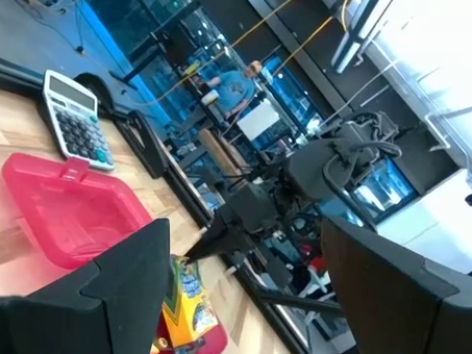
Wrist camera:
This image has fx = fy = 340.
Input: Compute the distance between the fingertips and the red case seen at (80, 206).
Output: 360 mm
